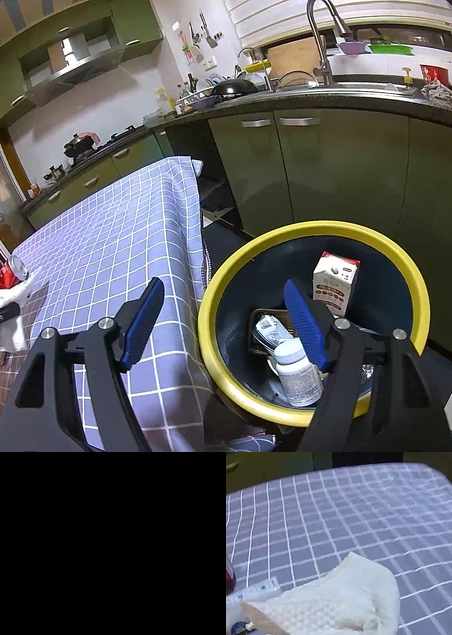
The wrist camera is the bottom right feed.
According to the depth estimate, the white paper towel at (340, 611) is 110mm from the camera.
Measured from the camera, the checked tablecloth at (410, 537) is 258mm away.
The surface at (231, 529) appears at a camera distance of 323mm.
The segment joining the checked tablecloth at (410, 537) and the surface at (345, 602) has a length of 172mm.
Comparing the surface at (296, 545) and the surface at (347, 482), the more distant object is the surface at (347, 482).
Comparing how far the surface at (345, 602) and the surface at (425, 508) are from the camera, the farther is the surface at (425, 508).
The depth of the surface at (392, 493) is 368mm.
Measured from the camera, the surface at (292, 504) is 363mm away.
